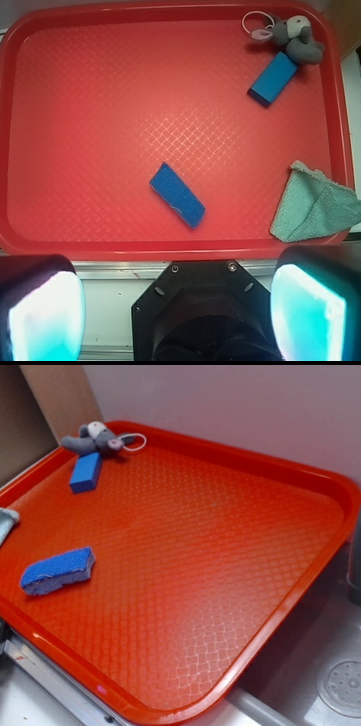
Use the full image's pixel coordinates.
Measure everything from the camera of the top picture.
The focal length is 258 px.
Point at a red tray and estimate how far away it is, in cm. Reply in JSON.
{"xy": [165, 11], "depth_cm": 31.8}
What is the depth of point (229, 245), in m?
0.290
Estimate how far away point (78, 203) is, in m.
0.309
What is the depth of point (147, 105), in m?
0.319
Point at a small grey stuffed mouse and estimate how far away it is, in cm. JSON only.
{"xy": [293, 38], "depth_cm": 30.1}
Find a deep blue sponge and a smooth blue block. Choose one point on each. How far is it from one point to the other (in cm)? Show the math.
Deep blue sponge: pixel (176, 195), depth ≈ 29.4 cm
Smooth blue block: pixel (272, 78), depth ≈ 31.0 cm
Difference across the image ≈ 18.4 cm
Depth difference = 31.0 − 29.4 = 1.6 cm
Straight-line distance = √(difference across the image² + depth difference²) = √(18.4² + 1.6²) = 18.5 cm
